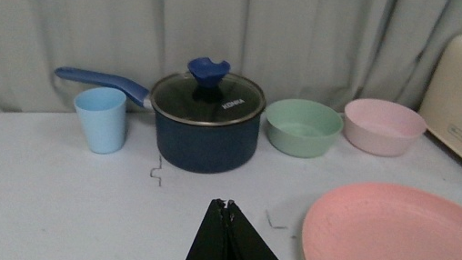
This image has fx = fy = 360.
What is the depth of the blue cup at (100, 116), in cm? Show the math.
Real size ≈ 10.1 cm
Edges: (100, 87), (100, 153)
Size in the image = 153 − 87 = 66 px
Distance from the camera = focal length × real size ÷ size in the image = 360 × 10.1 ÷ 66 = 55.1 cm
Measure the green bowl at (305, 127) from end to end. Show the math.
Real size ≈ 11.2 cm
Edges: (267, 128), (342, 128)
Size in the image = 342 − 267 = 75 px
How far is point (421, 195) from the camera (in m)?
0.43
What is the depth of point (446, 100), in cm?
56.4
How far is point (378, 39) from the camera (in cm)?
58.1
